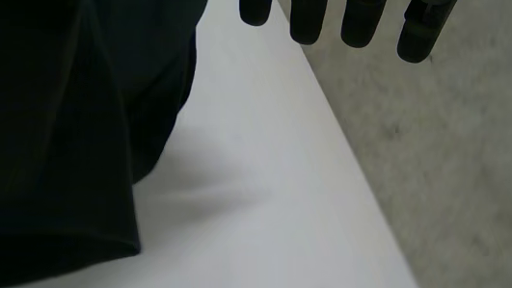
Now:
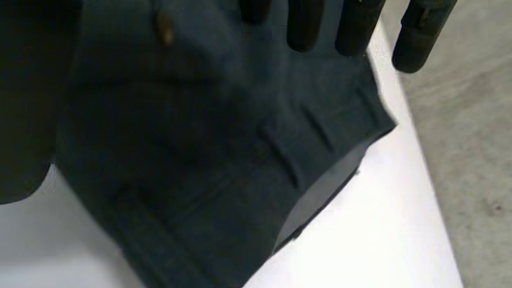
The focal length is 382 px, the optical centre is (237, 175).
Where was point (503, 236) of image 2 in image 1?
[405, 155]
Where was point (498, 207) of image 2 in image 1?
[396, 130]
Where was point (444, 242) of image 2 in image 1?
[357, 171]
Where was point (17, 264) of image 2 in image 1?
out of view
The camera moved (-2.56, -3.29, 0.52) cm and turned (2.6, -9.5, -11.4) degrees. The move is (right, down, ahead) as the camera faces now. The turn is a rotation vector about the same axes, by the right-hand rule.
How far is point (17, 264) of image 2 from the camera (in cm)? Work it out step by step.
Same point in image 1: out of view, so can't triangulate
Depth by eye ≈ 14.3 cm
